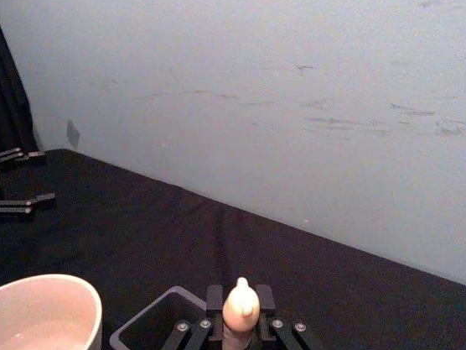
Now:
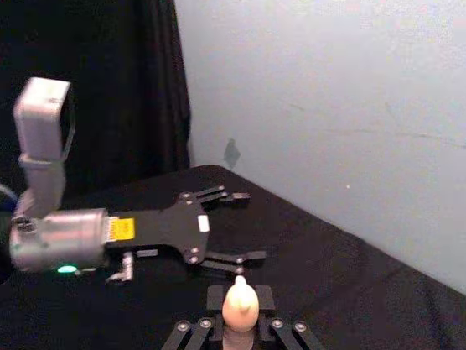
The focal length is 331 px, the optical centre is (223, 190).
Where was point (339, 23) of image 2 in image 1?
[123, 1]
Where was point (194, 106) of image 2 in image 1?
[29, 91]
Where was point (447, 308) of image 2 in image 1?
[230, 223]
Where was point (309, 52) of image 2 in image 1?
[108, 28]
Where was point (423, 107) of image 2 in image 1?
[191, 67]
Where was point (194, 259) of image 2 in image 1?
out of view
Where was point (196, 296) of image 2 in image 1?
[20, 259]
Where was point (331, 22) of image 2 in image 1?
[117, 0]
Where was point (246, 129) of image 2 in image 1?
[79, 108]
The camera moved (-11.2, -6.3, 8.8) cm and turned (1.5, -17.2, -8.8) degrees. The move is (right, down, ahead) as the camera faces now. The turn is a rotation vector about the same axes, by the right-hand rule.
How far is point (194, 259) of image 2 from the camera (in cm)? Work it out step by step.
In image 1: out of view, so can't triangulate
Depth ≈ 29.4 cm
